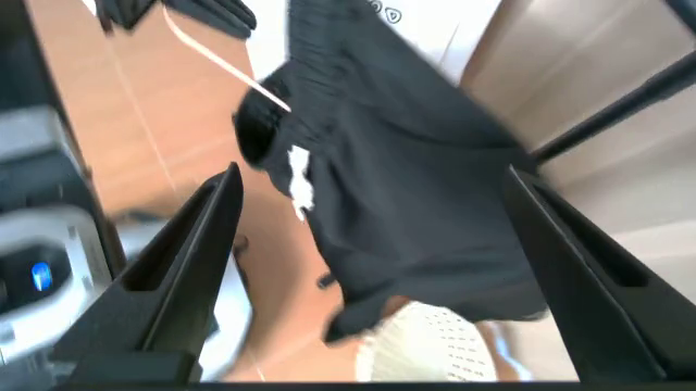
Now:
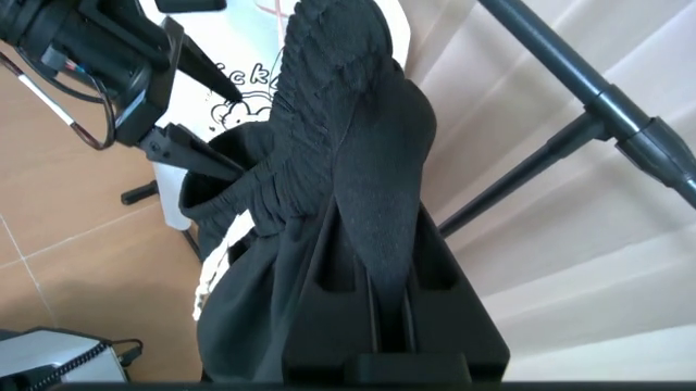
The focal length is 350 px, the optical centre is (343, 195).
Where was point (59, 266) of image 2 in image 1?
[187, 171]
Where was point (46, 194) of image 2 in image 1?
[176, 110]
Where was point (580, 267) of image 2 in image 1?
[686, 226]
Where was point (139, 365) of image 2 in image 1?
[246, 257]
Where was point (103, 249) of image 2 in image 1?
[219, 160]
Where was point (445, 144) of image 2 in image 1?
[548, 78]
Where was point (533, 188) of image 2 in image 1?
[645, 133]
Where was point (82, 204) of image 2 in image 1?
[202, 120]
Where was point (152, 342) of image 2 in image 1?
[256, 241]
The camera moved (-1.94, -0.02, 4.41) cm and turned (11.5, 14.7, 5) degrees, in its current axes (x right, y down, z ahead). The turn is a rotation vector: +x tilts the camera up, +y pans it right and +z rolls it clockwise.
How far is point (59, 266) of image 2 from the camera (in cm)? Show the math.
Match in image 1: (187, 171)
Lens distortion: small
With the camera's turn undone = (187, 171) rotated by (-11.5, -14.7, -5) degrees = (61, 265)
Disparity in x = 61 - 59 = 2 px, too small to triangulate
Estimated depth ≈ 102.6 cm
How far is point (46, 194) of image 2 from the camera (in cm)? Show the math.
Match in image 1: (176, 110)
Lens distortion: small
With the camera's turn undone = (176, 110) rotated by (-11.5, -14.7, -5) degrees = (49, 195)
Disparity in x = 49 - 46 = 3 px, too small to triangulate
Estimated depth ≈ 110.9 cm
